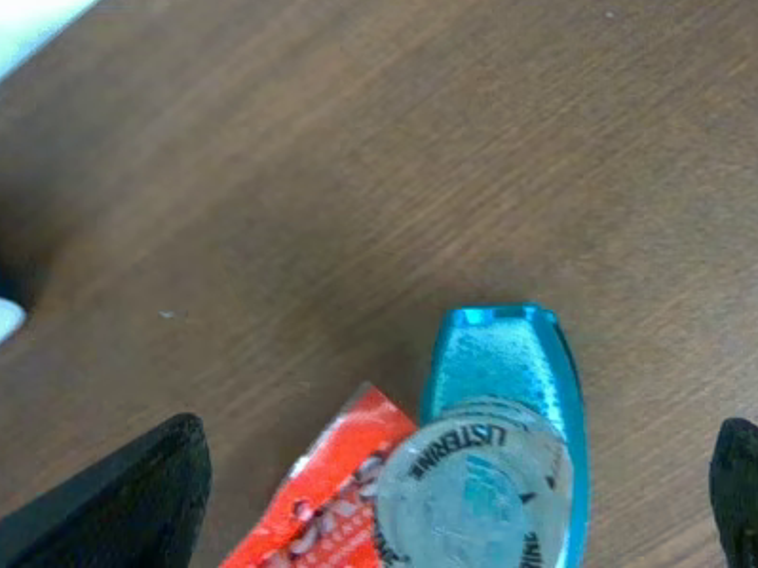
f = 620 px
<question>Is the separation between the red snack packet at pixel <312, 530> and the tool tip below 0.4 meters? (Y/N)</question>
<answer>Y</answer>
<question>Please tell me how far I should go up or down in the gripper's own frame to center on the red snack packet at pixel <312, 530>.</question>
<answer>down by 0.142 meters</answer>
